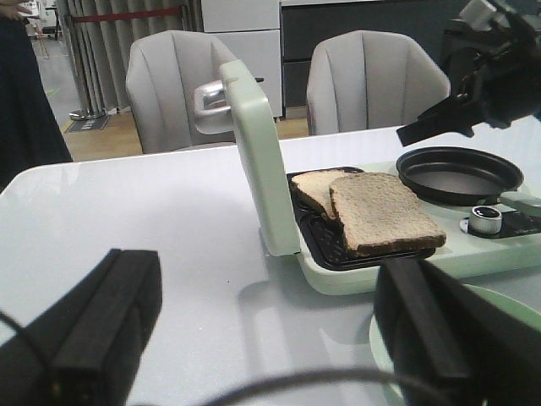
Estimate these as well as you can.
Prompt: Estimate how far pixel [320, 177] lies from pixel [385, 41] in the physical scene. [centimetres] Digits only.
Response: 97.9

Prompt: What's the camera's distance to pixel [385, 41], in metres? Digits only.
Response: 1.408

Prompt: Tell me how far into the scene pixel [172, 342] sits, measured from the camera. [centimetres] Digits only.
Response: 43.3

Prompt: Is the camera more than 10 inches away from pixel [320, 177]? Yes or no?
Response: yes

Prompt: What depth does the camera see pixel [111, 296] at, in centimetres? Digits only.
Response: 8.3

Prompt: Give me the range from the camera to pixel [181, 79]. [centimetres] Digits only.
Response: 169.6

